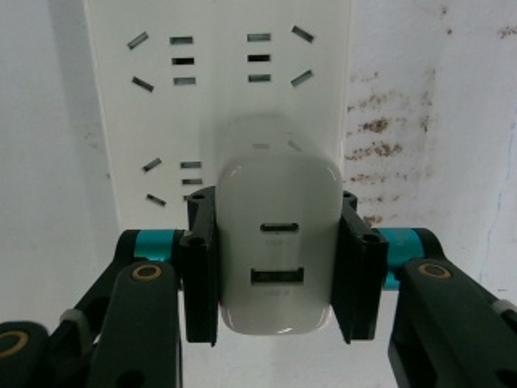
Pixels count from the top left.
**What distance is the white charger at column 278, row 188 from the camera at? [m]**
0.08 meters.

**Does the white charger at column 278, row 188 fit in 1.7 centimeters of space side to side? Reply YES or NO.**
NO.

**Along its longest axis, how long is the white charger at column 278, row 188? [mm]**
70 millimeters.

